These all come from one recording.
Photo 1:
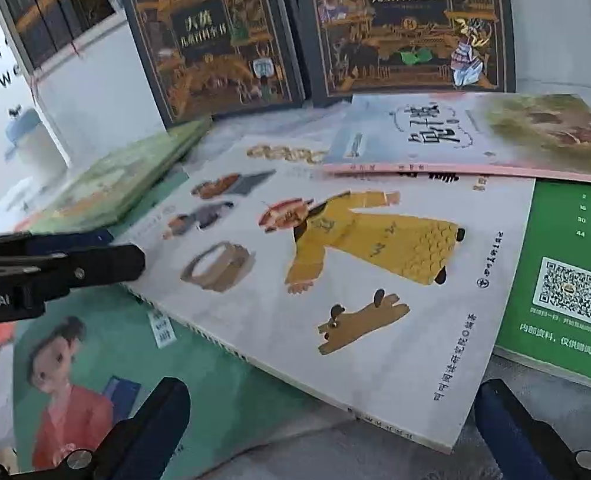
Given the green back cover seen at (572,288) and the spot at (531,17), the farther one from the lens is the spot at (531,17).
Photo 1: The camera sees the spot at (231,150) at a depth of 12 in.
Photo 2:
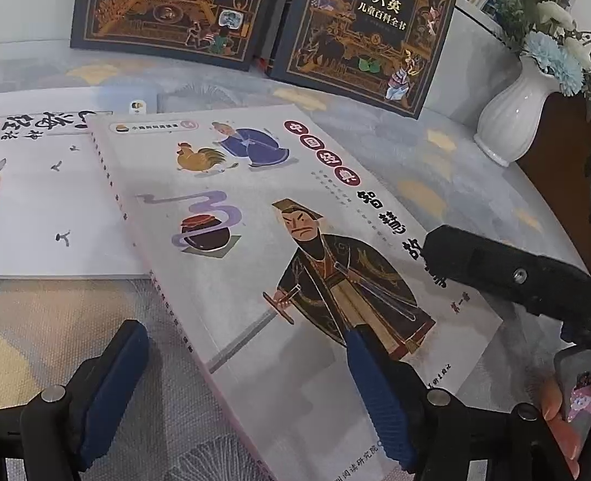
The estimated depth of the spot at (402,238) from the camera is 7 in.
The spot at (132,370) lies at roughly 3 in from the camera.
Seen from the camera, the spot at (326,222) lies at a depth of 7 in.
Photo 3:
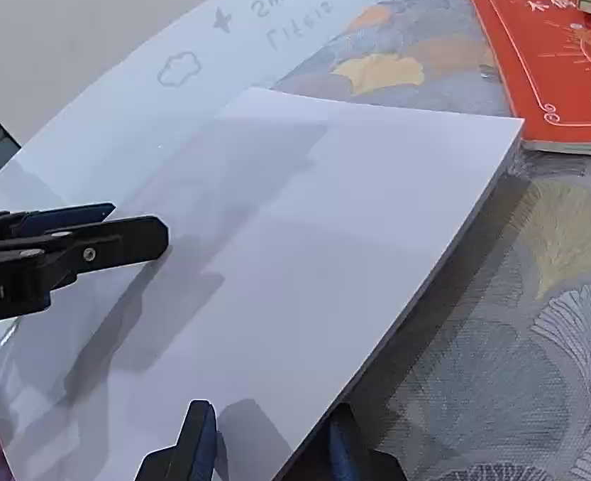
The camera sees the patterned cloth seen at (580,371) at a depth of 4 in.
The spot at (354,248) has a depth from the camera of 6 in.
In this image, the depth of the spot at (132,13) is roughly 49 in.
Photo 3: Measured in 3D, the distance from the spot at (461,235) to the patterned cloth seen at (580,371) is 2 in.
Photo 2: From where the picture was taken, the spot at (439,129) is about 16 in away.
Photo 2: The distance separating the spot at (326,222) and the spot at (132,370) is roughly 5 in.
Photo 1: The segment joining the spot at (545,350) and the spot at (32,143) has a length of 26 in.
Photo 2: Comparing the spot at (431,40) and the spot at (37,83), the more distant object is the spot at (431,40).
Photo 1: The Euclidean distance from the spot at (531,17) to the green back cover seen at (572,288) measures 13 in.
